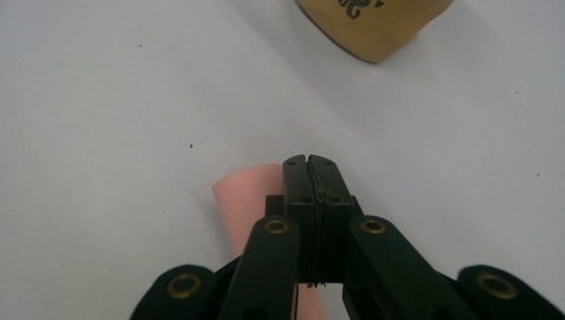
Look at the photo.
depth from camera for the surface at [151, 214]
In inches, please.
5.0

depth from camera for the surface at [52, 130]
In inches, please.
5.1

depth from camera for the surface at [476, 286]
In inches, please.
2.1

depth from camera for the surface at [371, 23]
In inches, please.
5.4

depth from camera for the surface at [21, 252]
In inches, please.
4.5

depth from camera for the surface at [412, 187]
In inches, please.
5.9

